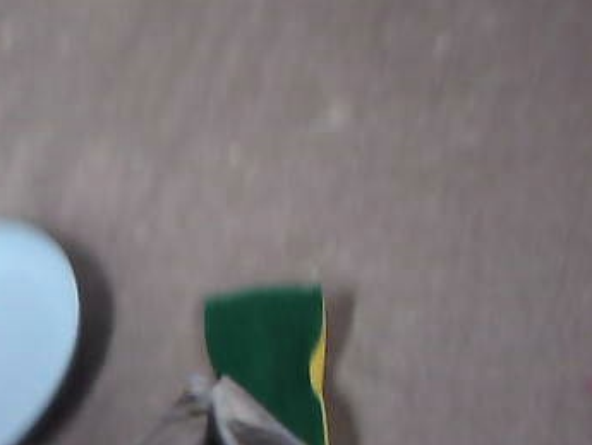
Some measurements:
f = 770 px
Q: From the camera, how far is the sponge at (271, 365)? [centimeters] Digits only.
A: 39.4
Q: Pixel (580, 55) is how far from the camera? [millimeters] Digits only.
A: 505
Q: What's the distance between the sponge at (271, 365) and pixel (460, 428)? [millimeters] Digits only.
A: 96
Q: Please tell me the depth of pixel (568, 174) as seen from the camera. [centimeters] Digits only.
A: 45.4
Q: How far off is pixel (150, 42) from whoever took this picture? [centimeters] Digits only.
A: 64.1
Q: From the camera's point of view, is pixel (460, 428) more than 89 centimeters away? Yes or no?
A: No
